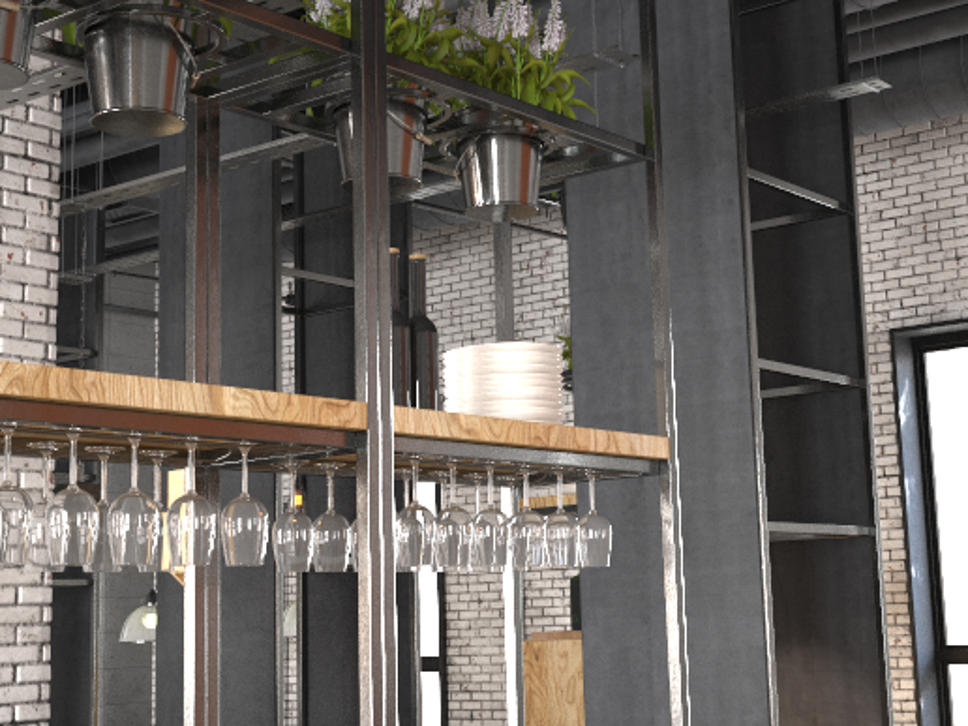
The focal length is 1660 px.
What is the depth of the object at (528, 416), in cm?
461.2
